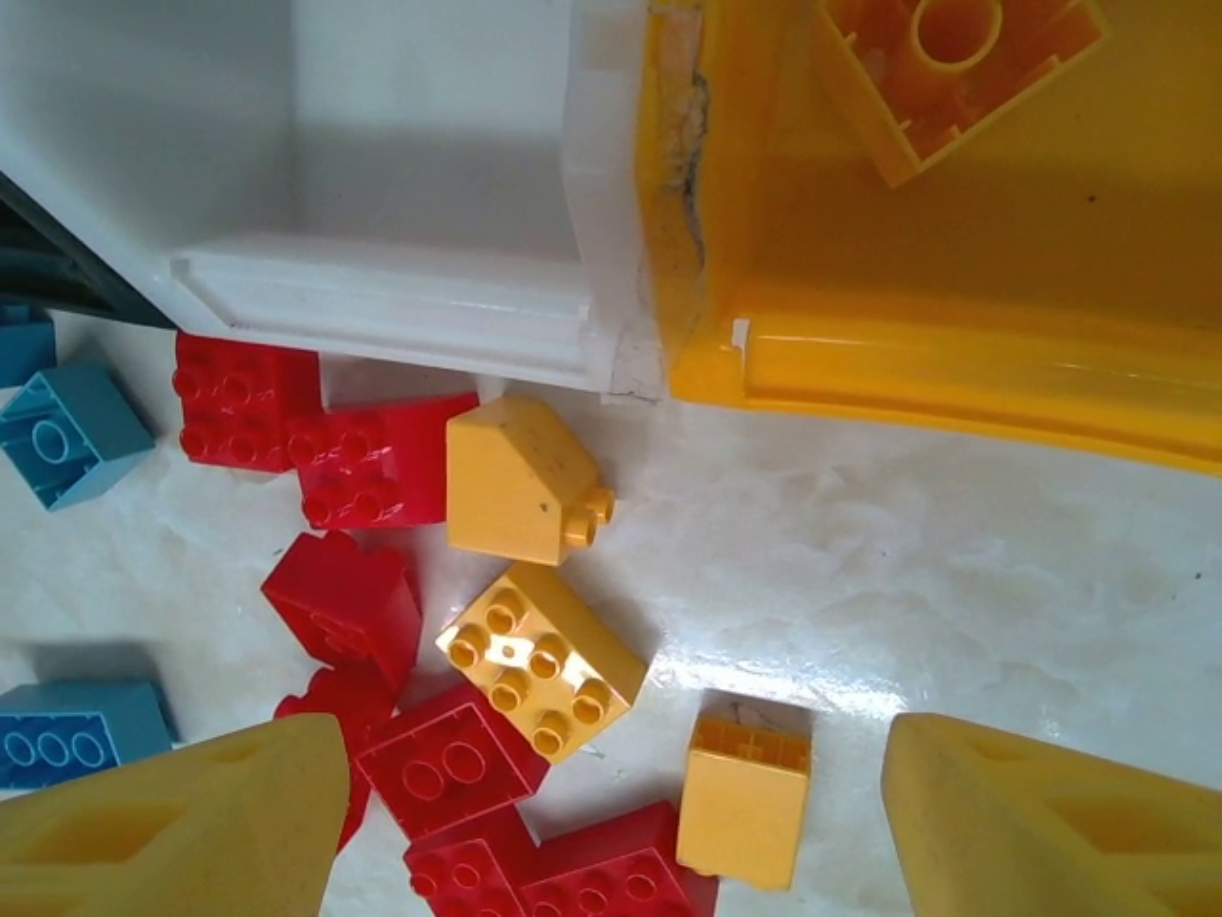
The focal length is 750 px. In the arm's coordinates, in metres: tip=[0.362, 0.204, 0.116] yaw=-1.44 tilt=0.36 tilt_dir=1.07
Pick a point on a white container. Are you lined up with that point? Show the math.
White container: pixel (392, 180)
Going straight down, the gripper lands at: (733, 509)
Offset right in the image ~ -0.089 m
Offset up in the image ~ 0.082 m
Image right, in the arm's axes = (cos(yaw), sin(yaw)) = (cos(-1.44), sin(-1.44)) = (0.130, -0.991)
Image up, in the arm's axes = (-sin(yaw), cos(yaw)) = (0.991, 0.130)
Move = offset right * image right + offset up * image up = -0.089 * (0.130, -0.991) + 0.082 * (0.991, 0.130) = (0.070, 0.099) m
Target = tip + move = (0.362, 0.204) + (0.070, 0.099) = (0.432, 0.303) m
Distance to move = sqrt(0.070**2 + 0.099**2) = 0.121 m
Lined up (within 0.02 m)? 0.121 >= 0.02, so no
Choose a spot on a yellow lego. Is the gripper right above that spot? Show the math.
Yellow lego: pixel (527, 644)
Going straight down, the gripper lands at: (733, 509)
Offset right in the image ~ -0.050 m
Offset up in the image ~ -0.035 m
Image right, in the arm's axes = (cos(yaw), sin(yaw)) = (cos(-1.44), sin(-1.44)) = (0.130, -0.991)
Image up, in the arm's axes = (-sin(yaw), cos(yaw)) = (0.991, 0.130)
Move = offset right * image right + offset up * image up = -0.050 * (0.130, -0.991) + (-0.035) * (0.991, 0.130) = (-0.041, 0.045) m
Target = tip + move = (0.362, 0.204) + (-0.041, 0.045) = (0.321, 0.249) m
Distance to move = sqrt((-0.041)**2 + 0.045**2) = 0.061 m
Lined up (within 0.02 m)? 0.061 >= 0.02, so no
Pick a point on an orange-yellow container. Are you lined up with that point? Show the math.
Orange-yellow container: pixel (1024, 295)
Going straight down, the gripper lands at: (733, 509)
Offset right in the image ~ 0.061 m
Offset up in the image ~ 0.055 m
Image right, in the arm's axes = (cos(yaw), sin(yaw)) = (cos(-1.44), sin(-1.44)) = (0.130, -0.991)
Image up, in the arm's axes = (-sin(yaw), cos(yaw)) = (0.991, 0.130)
Move = offset right * image right + offset up * image up = 0.061 * (0.130, -0.991) + 0.055 * (0.991, 0.130) = (0.062, -0.053) m
Target = tip + move = (0.362, 0.204) + (0.062, -0.053) = (0.424, 0.151) m
Distance to move = sqrt(0.062**2 + (-0.053)**2) = 0.082 m
Lined up (within 0.02 m)? 0.082 >= 0.02, so no
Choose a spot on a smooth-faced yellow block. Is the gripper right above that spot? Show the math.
Smooth-faced yellow block: pixel (749, 774)
Going straight down, the gripper lands at: (733, 509)
Offset right in the image ~ 0.008 m
Offset up in the image ~ -0.067 m
Image right, in the arm's axes = (cos(yaw), sin(yaw)) = (cos(-1.44), sin(-1.44)) = (0.130, -0.991)
Image up, in the arm's axes = (-sin(yaw), cos(yaw)) = (0.991, 0.130)
Move = offset right * image right + offset up * image up = 0.008 * (0.130, -0.991) + (-0.067) * (0.991, 0.130) = (-0.065, -0.017) m
Target = tip + move = (0.362, 0.204) + (-0.065, -0.017) = (0.297, 0.187) m
Distance to move = sqrt((-0.065)**2 + (-0.017)**2) = 0.067 m
Lined up (within 0.02 m)? 0.067 >= 0.02, so no
